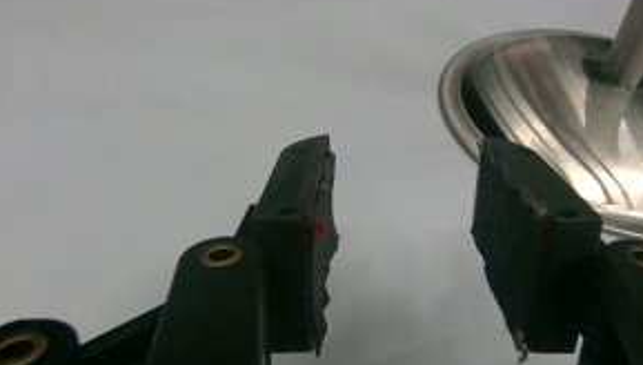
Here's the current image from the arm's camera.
Between pixel 577,7 and pixel 283,201, which is further from where the shot was taken?
Answer:
pixel 577,7
Work out how far pixel 348,65 is from the camera's viewpoint.
Answer:
23 cm
what depth is pixel 248,192 at
Answer:
17 cm
Let me know the depth of pixel 604,214.
Answer:
16 cm
i need the depth for pixel 130,354
Answer:
7 cm
How far away does pixel 610,359 sit from the point where this was shot?
Answer:
6 cm
Please estimate how far pixel 348,65 lies from pixel 130,354.
Answer:
19 cm
